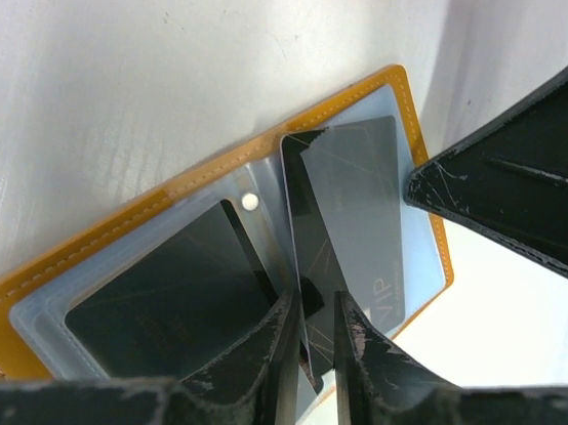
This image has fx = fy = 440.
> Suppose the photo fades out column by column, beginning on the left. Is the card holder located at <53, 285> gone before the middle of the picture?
yes
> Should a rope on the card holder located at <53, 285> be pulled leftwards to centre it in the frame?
no
